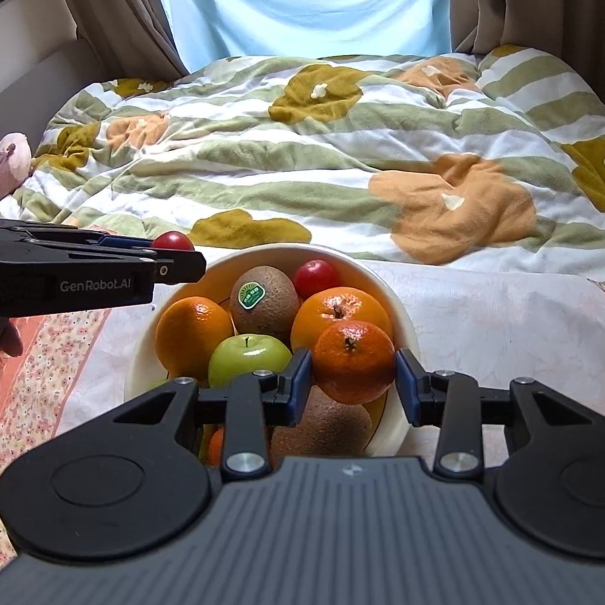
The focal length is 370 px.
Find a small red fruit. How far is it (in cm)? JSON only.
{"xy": [315, 273], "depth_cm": 24.8}
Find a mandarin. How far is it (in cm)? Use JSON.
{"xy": [354, 361], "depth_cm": 12.8}
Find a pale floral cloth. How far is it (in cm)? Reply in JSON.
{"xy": [515, 332], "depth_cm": 24.1}
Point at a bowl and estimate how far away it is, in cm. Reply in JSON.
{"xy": [396, 308], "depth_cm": 22.5}
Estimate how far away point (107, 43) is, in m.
1.082
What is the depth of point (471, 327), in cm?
24.9
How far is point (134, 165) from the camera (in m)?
0.804
